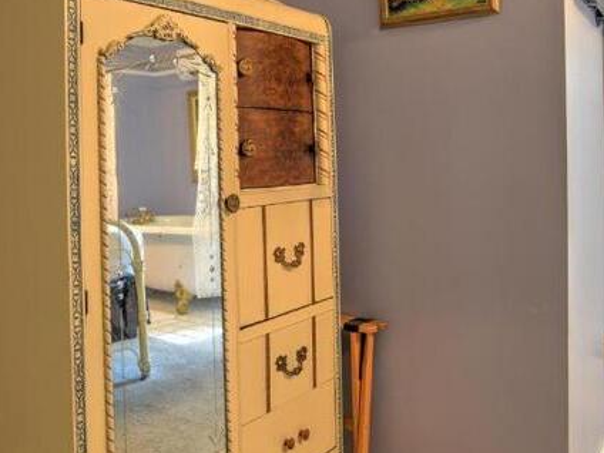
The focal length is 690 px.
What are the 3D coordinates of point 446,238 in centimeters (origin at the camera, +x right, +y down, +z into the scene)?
(43, 4, 217)

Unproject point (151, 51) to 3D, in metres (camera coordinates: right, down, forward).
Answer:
(-0.33, -0.38, 1.49)

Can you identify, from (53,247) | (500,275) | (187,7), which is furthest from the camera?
(500,275)

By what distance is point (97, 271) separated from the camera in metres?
1.34

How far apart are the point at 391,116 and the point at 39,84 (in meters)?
1.22

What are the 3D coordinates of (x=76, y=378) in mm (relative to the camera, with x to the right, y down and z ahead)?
(-436, 293, 1279)

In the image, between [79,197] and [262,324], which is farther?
[262,324]

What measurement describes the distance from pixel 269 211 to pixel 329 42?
61cm

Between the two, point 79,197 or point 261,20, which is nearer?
point 79,197

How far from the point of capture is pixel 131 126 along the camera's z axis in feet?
4.75

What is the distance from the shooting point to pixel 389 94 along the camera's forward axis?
2.24 meters

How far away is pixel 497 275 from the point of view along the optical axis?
2.10m

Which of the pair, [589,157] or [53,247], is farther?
[589,157]

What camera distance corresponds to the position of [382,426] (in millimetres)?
2284

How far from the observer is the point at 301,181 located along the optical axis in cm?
196

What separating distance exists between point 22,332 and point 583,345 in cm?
171

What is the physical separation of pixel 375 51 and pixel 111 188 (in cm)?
118

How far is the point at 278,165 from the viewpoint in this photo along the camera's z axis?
6.11ft

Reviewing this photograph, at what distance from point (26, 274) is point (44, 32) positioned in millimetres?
480

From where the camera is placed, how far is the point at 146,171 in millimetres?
1470

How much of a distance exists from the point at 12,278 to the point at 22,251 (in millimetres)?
67

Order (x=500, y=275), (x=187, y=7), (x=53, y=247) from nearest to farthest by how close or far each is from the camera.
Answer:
(x=53, y=247)
(x=187, y=7)
(x=500, y=275)

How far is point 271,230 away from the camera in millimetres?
1829
